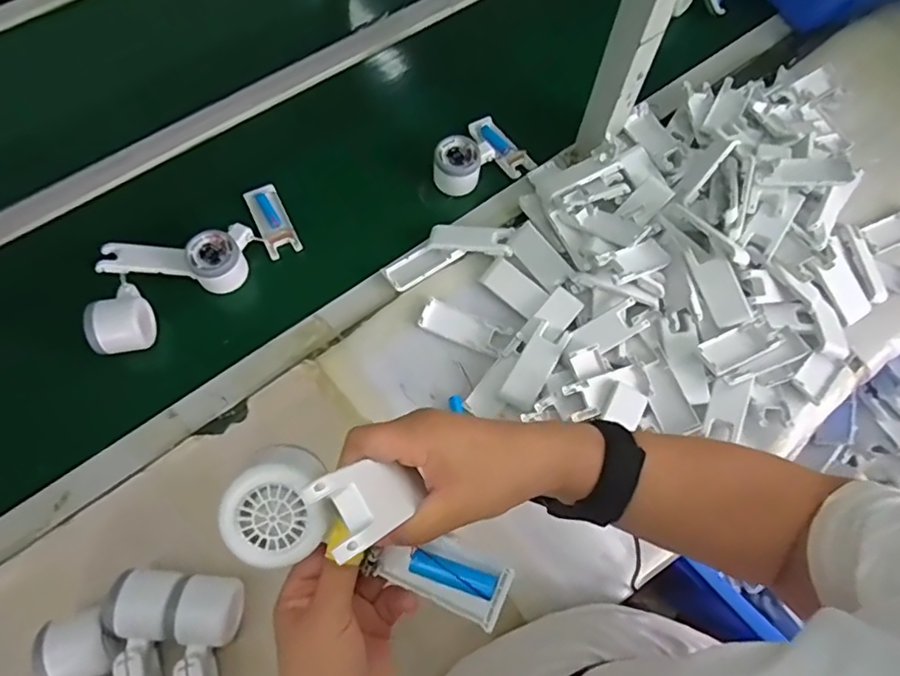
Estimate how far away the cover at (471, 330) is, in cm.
68.9
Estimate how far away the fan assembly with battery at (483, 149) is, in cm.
77.4
